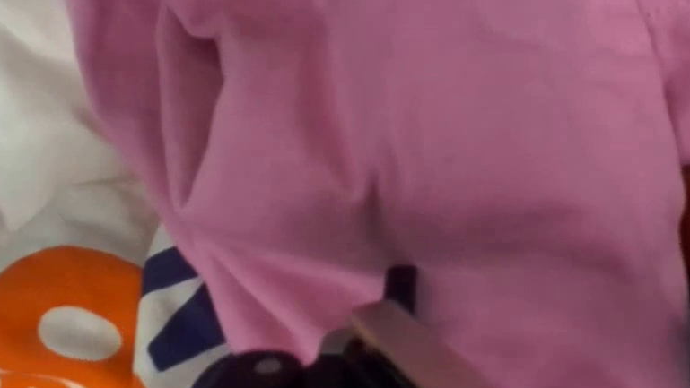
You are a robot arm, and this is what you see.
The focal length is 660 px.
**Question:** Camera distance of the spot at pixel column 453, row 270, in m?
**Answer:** From the lens, the spot at pixel column 453, row 270 is about 0.146 meters away.

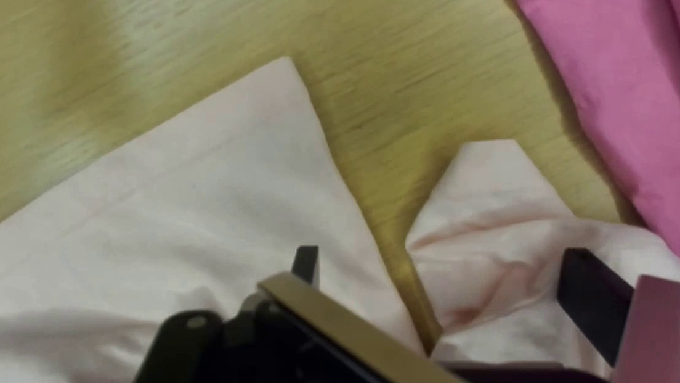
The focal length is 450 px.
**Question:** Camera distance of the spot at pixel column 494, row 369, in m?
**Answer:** From the lens, the spot at pixel column 494, row 369 is about 0.093 meters away.

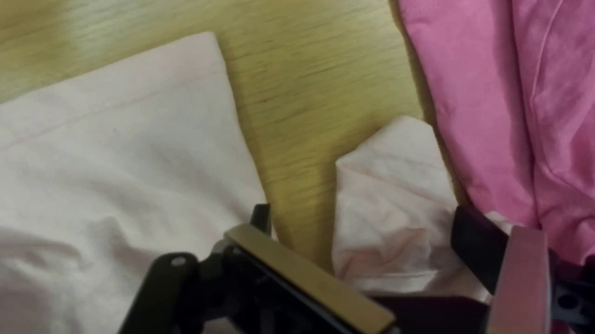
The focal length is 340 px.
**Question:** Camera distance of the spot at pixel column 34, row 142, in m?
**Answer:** From the lens, the spot at pixel column 34, row 142 is about 0.159 meters away.

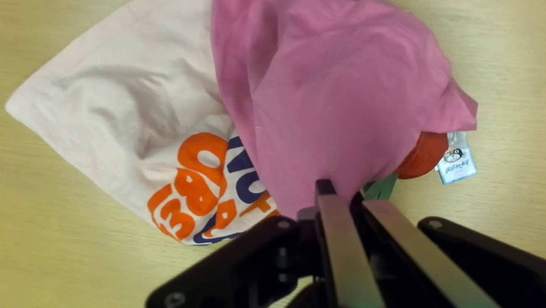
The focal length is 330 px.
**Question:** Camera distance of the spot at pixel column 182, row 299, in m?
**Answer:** From the lens, the spot at pixel column 182, row 299 is about 0.082 meters away.

